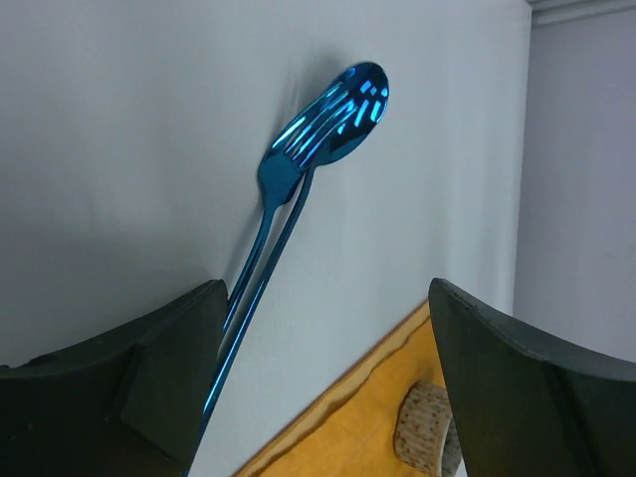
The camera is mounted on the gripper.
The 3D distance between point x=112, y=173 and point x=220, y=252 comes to 4.8 centimetres.
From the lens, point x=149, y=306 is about 12.8 centimetres away.
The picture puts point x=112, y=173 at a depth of 11.4 centimetres.
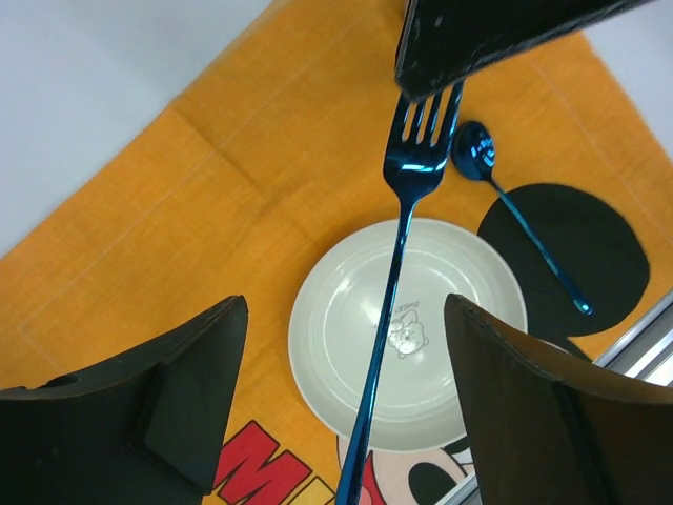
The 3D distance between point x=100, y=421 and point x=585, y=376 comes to 8.4 centimetres.
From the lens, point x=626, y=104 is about 35.3 centimetres away.
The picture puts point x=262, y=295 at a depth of 34.3 centimetres.
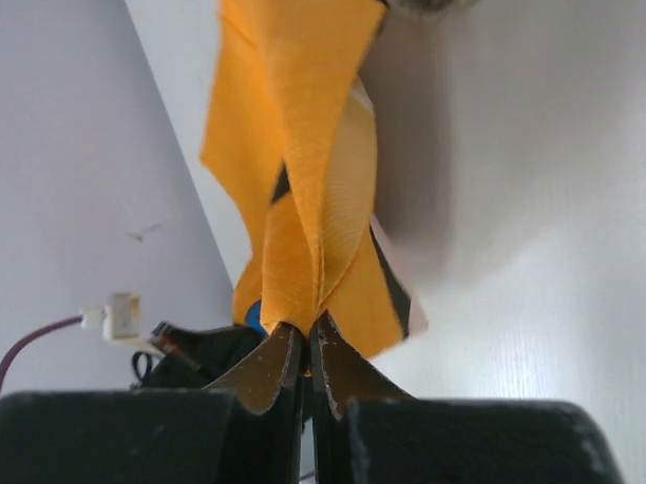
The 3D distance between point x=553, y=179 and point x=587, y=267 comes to 6.7 centimetres.
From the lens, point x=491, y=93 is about 28.5 centimetres away.
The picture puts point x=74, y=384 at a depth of 75.3 centimetres.
